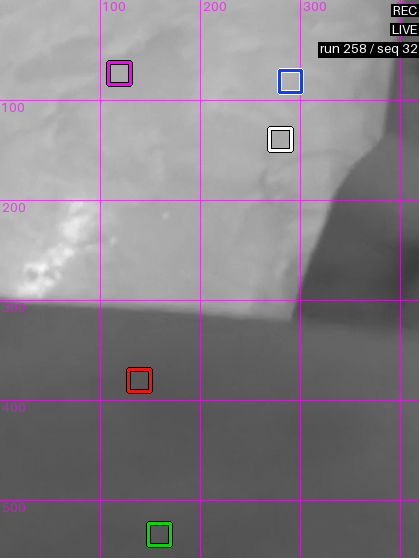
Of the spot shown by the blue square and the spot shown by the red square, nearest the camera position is the spot shown by the red square.
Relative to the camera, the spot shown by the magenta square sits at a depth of 19.2cm.
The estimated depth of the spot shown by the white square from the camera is 18.4cm.
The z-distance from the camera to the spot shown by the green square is 12.0cm.
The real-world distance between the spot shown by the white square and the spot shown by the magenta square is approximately 4.7cm.
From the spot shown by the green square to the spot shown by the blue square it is 12.8cm.
